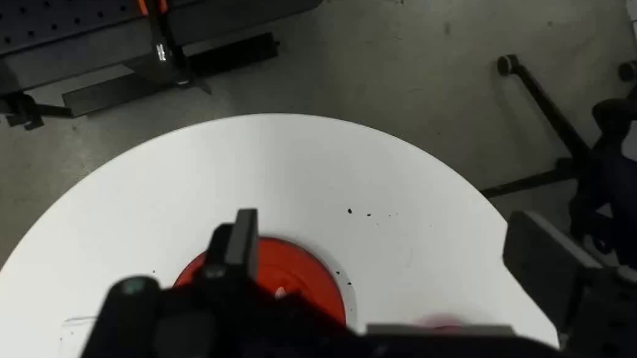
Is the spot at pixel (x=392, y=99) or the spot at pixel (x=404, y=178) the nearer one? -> The spot at pixel (x=404, y=178).
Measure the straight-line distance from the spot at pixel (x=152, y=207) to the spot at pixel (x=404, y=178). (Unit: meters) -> 0.37 m.
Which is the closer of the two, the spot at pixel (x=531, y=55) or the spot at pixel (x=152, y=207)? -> The spot at pixel (x=152, y=207).
